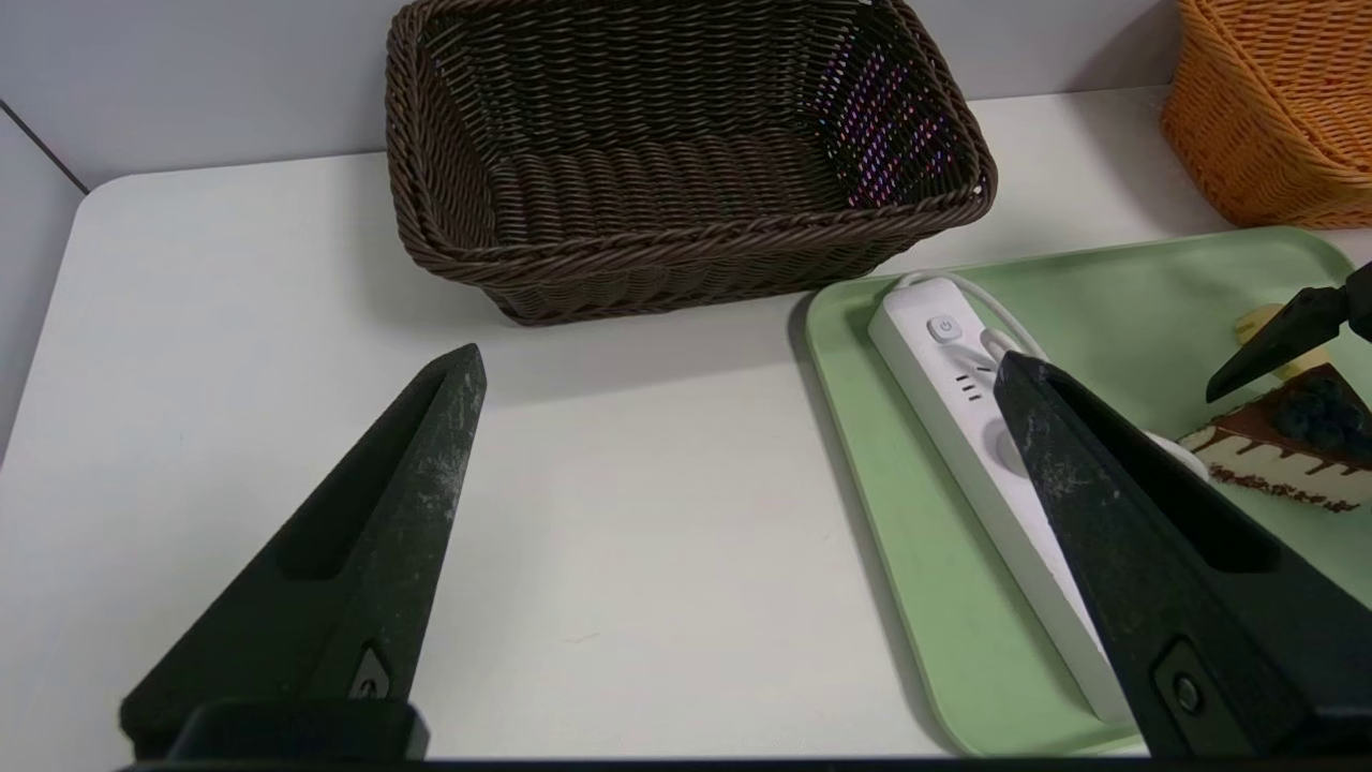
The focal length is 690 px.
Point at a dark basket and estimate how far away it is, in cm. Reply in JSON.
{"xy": [679, 153], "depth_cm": 46.9}
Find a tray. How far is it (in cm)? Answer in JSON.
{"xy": [1131, 309], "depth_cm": 43.7}
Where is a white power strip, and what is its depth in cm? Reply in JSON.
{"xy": [926, 328], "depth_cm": 38.2}
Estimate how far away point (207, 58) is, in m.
0.393
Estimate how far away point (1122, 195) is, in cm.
49.5
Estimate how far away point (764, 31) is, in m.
0.431
